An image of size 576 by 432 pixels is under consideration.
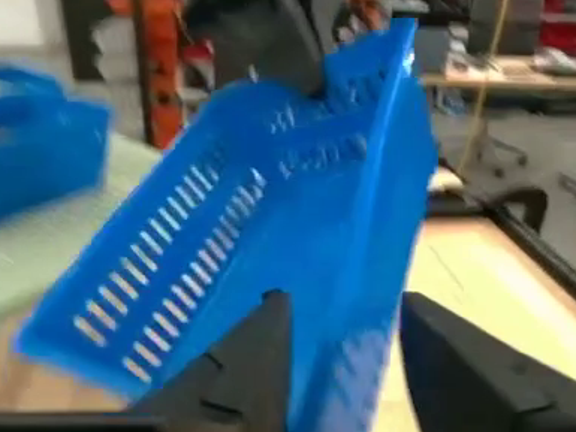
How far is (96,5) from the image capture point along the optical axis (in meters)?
3.870

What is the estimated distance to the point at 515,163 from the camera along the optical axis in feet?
10.911

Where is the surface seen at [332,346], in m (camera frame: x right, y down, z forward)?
(0.010, 0.029, 0.106)

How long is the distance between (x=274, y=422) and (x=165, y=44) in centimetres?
256.2

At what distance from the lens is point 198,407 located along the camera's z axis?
0.188 feet

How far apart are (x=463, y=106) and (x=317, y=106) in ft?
12.965

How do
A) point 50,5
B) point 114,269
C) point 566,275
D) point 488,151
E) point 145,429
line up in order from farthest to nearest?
point 50,5
point 488,151
point 566,275
point 114,269
point 145,429

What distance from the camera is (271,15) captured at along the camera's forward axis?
8.60 inches

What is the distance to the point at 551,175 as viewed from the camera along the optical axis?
10.394ft

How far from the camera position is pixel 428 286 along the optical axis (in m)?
0.527

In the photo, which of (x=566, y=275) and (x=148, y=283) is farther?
(x=566, y=275)

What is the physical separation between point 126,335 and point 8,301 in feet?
0.315

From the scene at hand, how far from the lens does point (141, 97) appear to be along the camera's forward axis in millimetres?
2545

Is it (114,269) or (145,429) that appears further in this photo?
(114,269)

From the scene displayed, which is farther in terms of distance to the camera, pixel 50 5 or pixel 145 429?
pixel 50 5

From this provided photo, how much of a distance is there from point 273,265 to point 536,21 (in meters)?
3.624

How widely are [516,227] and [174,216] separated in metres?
0.547

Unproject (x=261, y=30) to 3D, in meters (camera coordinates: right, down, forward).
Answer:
(-0.012, -0.084, 0.221)

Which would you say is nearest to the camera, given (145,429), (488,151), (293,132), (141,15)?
(145,429)

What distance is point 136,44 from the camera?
2.408 m

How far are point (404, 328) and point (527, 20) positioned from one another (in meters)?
3.682

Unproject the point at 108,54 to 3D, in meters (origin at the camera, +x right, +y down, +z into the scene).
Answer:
(-0.916, -0.823, 2.494)

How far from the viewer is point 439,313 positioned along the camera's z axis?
9.1 centimetres
